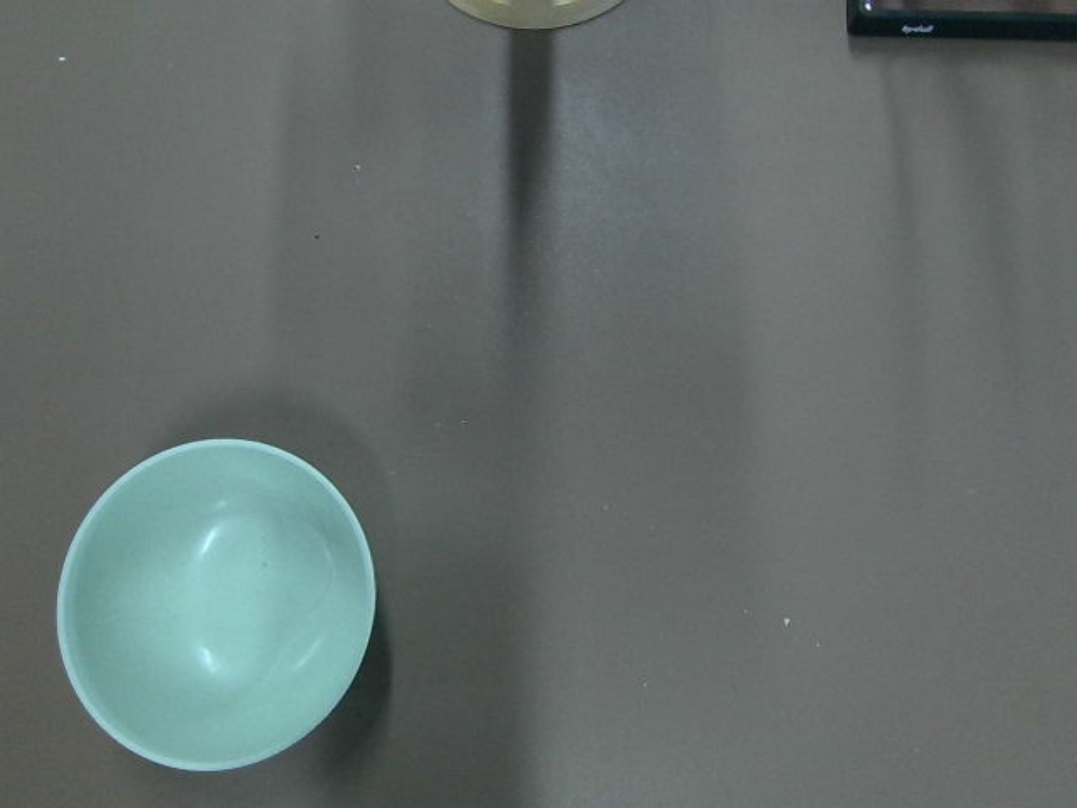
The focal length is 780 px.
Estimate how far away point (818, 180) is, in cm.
41.0
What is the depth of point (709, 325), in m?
0.398
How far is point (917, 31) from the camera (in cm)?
41.9
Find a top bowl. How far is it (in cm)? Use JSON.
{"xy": [214, 601], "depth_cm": 37.4}
